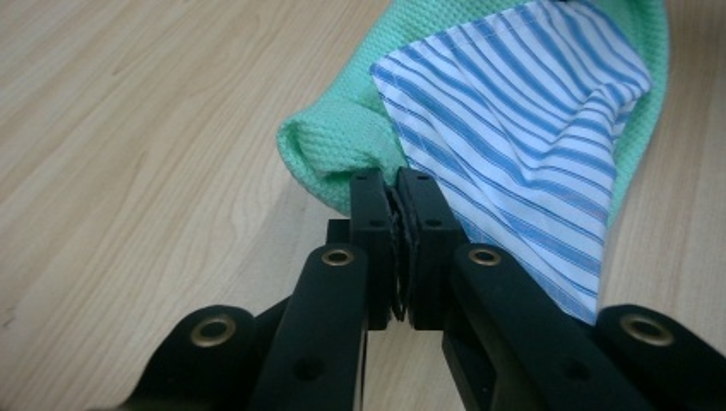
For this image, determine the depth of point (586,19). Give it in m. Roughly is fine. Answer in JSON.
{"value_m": 0.13}

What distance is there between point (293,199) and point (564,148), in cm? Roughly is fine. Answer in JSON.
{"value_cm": 13}

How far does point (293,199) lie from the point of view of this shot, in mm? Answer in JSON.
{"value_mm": 193}

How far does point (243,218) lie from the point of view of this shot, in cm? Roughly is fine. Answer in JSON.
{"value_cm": 19}

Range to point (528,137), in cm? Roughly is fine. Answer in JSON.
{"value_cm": 13}

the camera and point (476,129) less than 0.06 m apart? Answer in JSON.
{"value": false}

